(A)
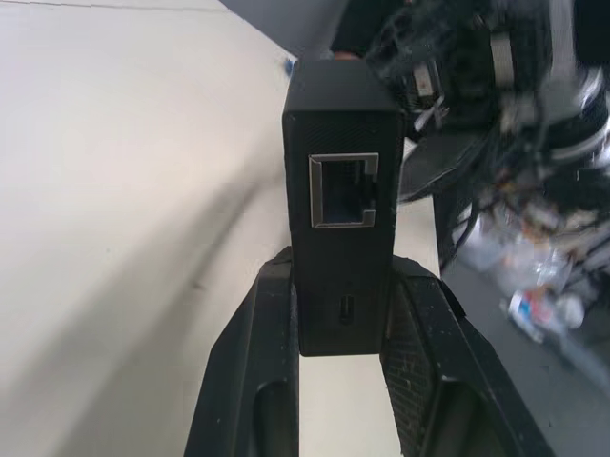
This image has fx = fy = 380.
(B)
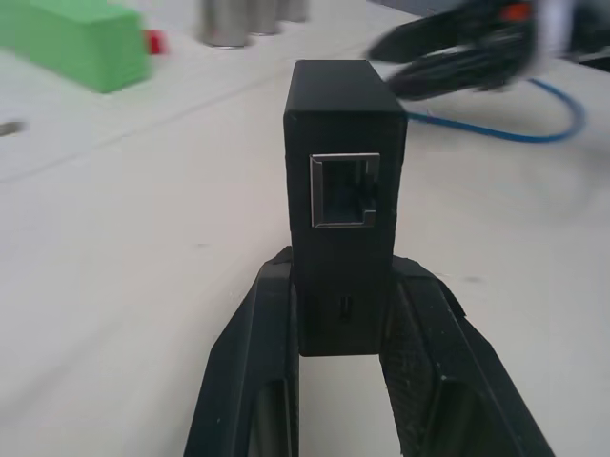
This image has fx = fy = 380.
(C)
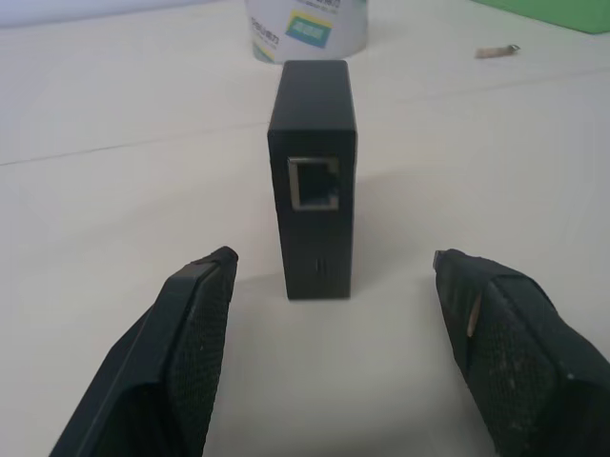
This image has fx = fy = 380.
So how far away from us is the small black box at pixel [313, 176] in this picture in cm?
8.7 cm

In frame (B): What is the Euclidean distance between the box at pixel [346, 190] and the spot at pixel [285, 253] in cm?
3.0 cm

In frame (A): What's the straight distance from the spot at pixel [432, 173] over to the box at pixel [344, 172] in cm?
9.2 cm

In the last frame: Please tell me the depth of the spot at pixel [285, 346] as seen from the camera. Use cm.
10.2 cm

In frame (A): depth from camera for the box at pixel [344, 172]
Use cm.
7.0 cm

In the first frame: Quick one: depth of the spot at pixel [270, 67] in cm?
49.3 cm

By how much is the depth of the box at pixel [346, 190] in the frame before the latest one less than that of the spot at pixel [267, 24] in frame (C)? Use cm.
19.0 cm

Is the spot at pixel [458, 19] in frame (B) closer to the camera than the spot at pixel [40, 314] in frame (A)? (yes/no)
no

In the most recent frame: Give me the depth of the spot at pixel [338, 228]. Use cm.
9.4 cm

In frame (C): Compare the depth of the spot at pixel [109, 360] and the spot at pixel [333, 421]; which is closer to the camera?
the spot at pixel [109, 360]

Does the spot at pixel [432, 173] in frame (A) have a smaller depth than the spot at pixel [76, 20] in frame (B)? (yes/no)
yes

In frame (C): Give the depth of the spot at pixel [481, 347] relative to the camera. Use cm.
7.5 cm

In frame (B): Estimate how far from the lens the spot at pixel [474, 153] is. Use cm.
29.8 cm

